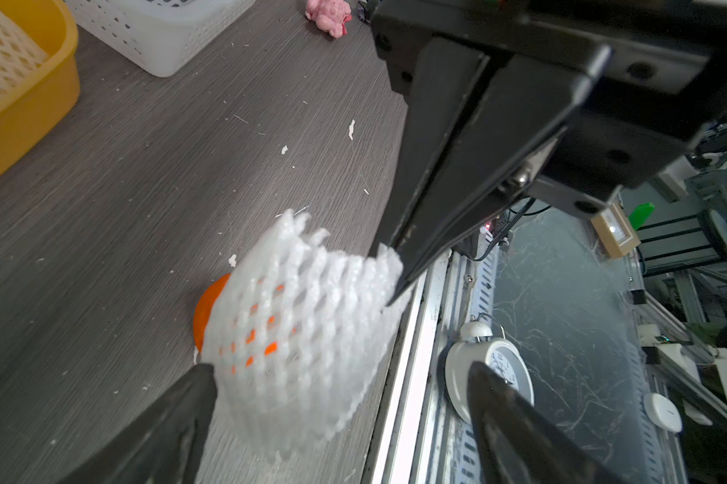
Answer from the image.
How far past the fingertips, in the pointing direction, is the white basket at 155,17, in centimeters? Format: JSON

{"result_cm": 17.3}

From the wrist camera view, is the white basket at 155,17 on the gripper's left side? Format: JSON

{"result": true}

